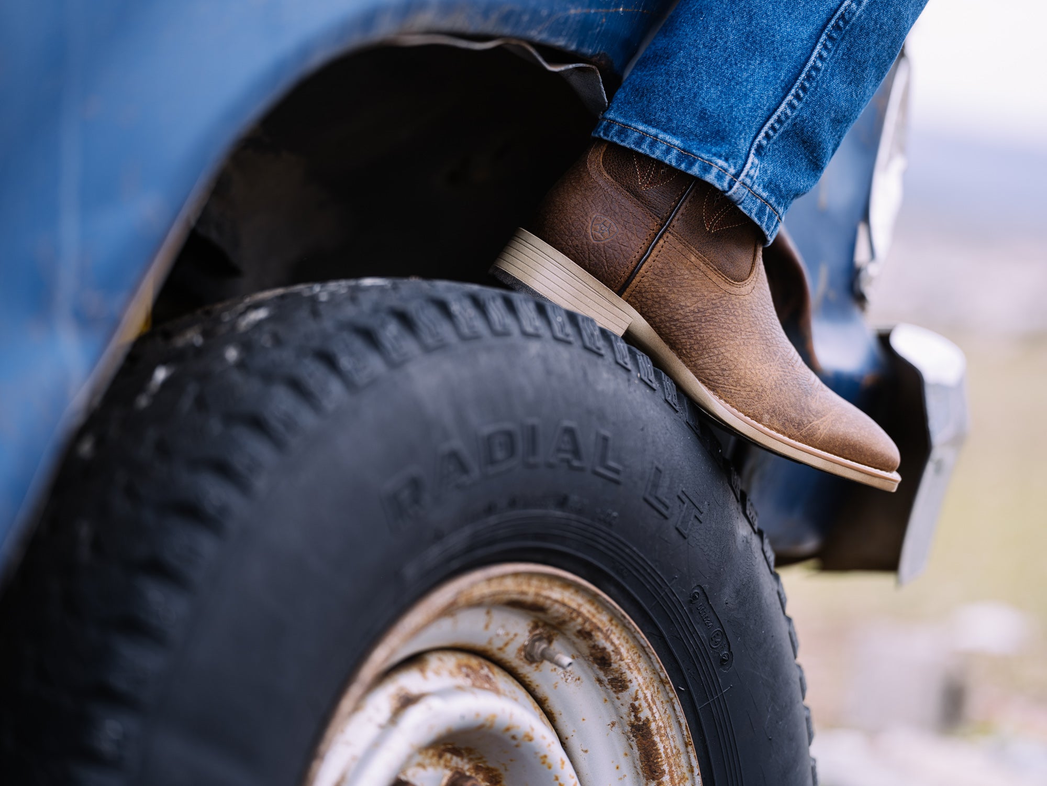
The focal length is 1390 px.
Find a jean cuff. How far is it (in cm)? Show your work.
Location: (695, 168)
Edges: (603, 118), (779, 219)
Size in the image = √((779 − 603)² + (219 − 118)²) = 203 px
Physical size ≈ 13.3 cm
Distance from the camera = focal length × physical size ÷ size in the image = 1390 × 13.3 ÷ 203 = 91.1 cm
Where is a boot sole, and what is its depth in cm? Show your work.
Location: (632, 327)
Edges: (503, 248), (890, 490)
Size in the image = √((890 − 503)² + (490 − 248)²) = 456 px
Physical size ≈ 31.1 cm
Distance from the camera = focal length × physical size ÷ size in the image = 1390 × 31.1 ÷ 456 = 94.8 cm
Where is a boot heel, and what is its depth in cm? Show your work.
Location: (560, 281)
Edges: (502, 249), (631, 321)
Size in the image = √((631 − 502)² + (321 − 249)²) = 148 px
Physical size ≈ 10.0 cm
Distance from the camera = focal length × physical size ÷ size in the image = 1390 × 10.0 ÷ 148 = 93.9 cm
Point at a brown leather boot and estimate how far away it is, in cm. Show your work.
Location: (690, 304)
Edges: (558, 184), (891, 489)
Size in the image = √((891 − 558)² + (489 − 184)²) = 452 px
Physical size ≈ 31.0 cm
Distance from the camera = focal length × physical size ÷ size in the image = 1390 × 31.0 ÷ 452 = 95.3 cm
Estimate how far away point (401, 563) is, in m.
0.72
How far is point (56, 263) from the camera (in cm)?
65.0
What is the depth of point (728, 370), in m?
0.97
